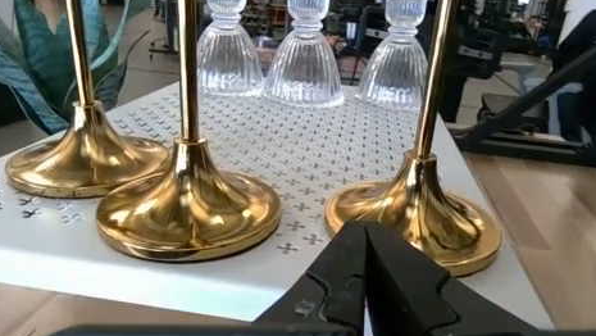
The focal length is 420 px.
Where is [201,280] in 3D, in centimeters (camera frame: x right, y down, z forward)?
(-2.9, 3.5, 13.0)

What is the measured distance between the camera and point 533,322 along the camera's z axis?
0.384 feet

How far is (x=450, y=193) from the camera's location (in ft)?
0.643

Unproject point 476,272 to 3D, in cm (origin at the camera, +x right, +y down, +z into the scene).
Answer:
(6.2, 3.6, 13.9)

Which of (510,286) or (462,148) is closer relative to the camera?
(510,286)

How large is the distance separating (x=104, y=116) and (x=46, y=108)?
8.67 inches

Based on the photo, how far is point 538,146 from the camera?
0.743 meters

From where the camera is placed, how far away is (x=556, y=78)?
674mm

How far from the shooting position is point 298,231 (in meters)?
0.158

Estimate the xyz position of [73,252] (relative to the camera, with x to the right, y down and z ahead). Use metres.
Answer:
(-0.074, 0.028, 0.140)

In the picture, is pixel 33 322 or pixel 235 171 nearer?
pixel 235 171

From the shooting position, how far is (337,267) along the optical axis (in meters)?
0.077

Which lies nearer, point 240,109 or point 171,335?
point 171,335

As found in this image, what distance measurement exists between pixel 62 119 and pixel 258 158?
23.8 centimetres

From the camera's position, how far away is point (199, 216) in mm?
145

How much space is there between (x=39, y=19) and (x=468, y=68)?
499 mm

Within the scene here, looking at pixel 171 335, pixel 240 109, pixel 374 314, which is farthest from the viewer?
pixel 240 109

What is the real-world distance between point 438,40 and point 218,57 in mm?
249

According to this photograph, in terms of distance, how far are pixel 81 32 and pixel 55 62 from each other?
8.77 inches

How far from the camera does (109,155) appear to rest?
0.184 m

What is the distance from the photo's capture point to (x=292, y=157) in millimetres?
232

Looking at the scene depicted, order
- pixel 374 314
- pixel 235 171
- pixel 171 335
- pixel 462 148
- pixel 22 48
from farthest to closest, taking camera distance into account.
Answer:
pixel 462 148 > pixel 22 48 > pixel 235 171 > pixel 374 314 > pixel 171 335

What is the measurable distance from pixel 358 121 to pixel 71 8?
0.195m
